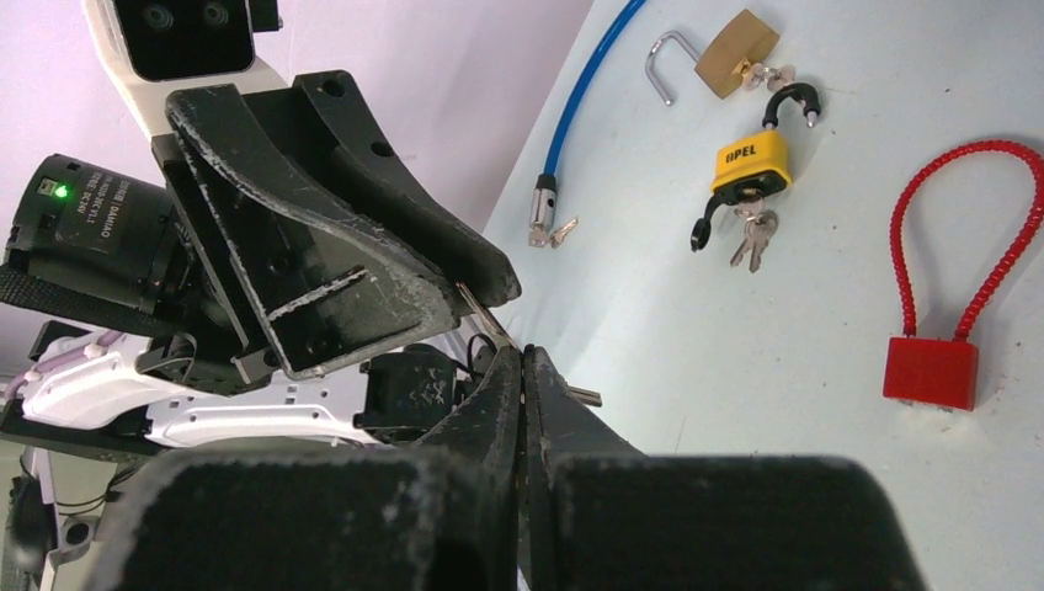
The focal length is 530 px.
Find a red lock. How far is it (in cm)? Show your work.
Pixel: (933, 366)
Edges: (900, 400), (996, 141)
Size in pixels = sqrt((996 - 900)**2 + (400 - 141)**2) = 276 px
Physical size ~ 13.9 cm
Depth = focal length * physical size / size in pixels = 530 * 13.9 / 276 = 26.7 cm
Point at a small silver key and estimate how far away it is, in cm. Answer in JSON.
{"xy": [762, 224], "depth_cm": 35.7}
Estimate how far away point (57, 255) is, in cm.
21.2
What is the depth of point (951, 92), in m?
0.29
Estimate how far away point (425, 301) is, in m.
0.14
